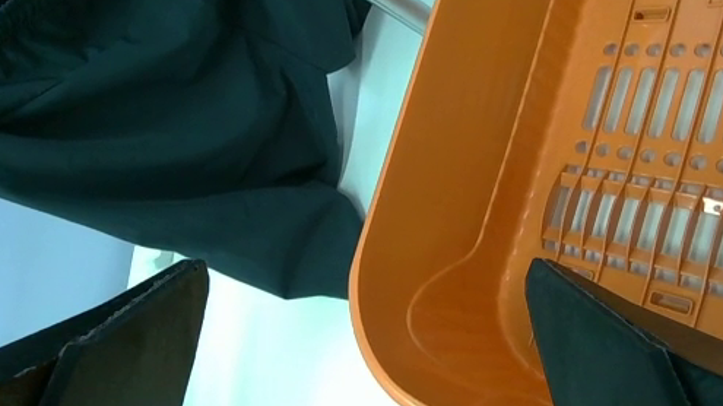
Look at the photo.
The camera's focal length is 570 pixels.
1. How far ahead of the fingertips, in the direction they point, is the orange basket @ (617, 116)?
The orange basket @ (617, 116): 22.7 cm.
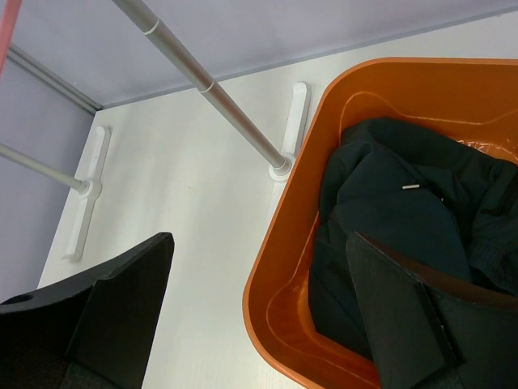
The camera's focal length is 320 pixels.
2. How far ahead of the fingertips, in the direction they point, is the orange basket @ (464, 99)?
The orange basket @ (464, 99): 26.4 cm.
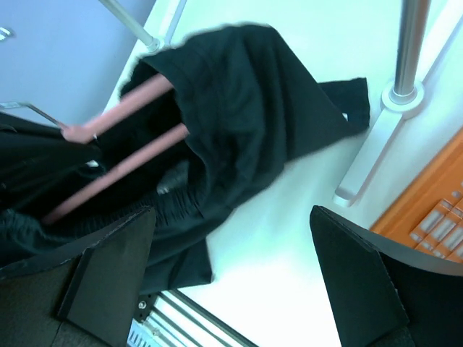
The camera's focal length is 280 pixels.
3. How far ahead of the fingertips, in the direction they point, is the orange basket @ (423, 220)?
The orange basket @ (423, 220): 11.5 cm.
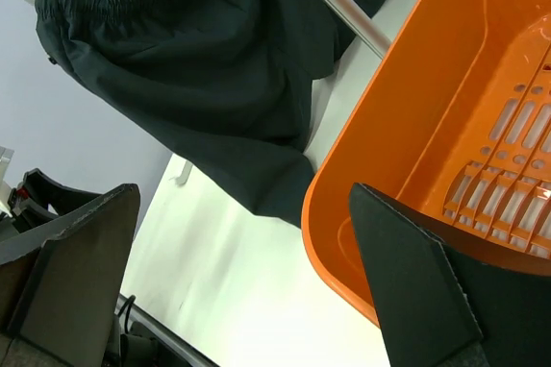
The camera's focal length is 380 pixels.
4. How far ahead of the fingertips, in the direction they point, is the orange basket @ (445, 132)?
The orange basket @ (445, 132): 18.2 cm.
